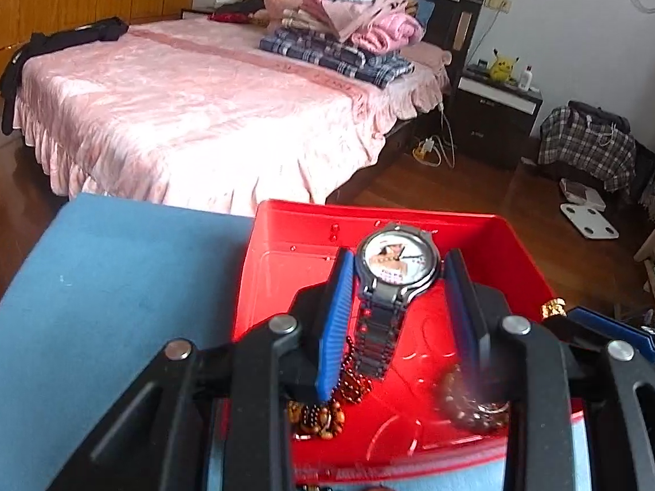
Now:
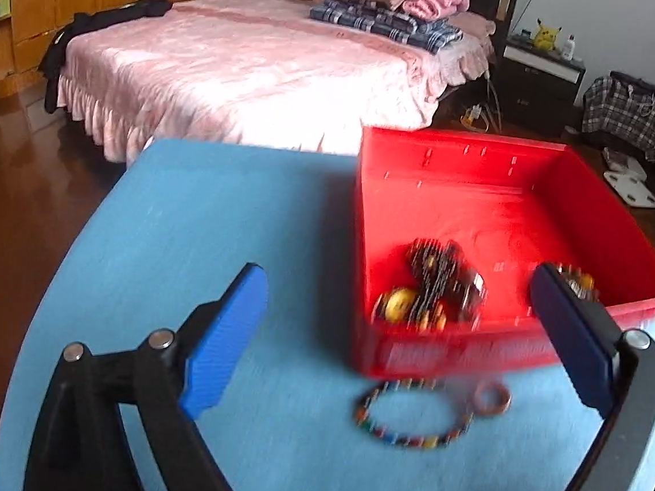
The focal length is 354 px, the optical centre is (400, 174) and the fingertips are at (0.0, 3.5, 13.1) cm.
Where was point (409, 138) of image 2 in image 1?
[312, 212]
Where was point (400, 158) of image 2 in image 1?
[304, 232]
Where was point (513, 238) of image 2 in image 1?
[427, 324]
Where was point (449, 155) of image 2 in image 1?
[358, 228]
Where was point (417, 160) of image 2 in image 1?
[324, 234]
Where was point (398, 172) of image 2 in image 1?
[304, 247]
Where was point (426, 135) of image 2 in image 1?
[331, 208]
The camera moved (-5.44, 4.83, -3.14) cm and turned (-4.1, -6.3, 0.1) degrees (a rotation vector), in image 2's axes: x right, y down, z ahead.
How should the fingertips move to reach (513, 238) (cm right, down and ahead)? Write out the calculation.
Match in image 1: (427, 324)
Lens distortion: too large to triangulate
Estimated depth ≈ 34.0 cm
Right of the camera ≈ 11.5 cm
Down from the camera ≈ 6.5 cm
Offset = (right, down, depth) - fingertips = (11.5, 6.5, 34.0) - (0.0, 3.5, 13.1) = (11.5, 3.0, 20.9) cm
Between the fingers? no
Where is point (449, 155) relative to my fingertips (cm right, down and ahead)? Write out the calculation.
Match in image 1: (358, 228)
Lens distortion: small
With the camera's turn undone = (358, 228) rotated by (4.1, 6.3, -0.1) degrees = (397, 202)
Shift in x = 397 - 449 = -52 px
Pixels from centre = 397 - 400 = -3 px
Depth = (focal length · move right - pixels from centre · move ahead) / shift = (354 · (-5.44) - (-3) · (-3.14)) / (-52) = (-1925.76 - 9.42) / (-52) = -1935.18 / (-52) = 37.2 cm
Right of the camera = (x - centre x) · depth / focal length = (449 - 400) · 37.2 / 354 = 5.1 cm
Down from the camera = (y - centre y) · depth / focal length = (155 - 174) · 37.2 / 354 = -2.0 cm
Offset = (right, down, depth) - fingertips = (5.1, -2.0, 37.2) - (0.0, 3.5, 13.1) = (5.1, -5.5, 24.1) cm
Between the fingers? no
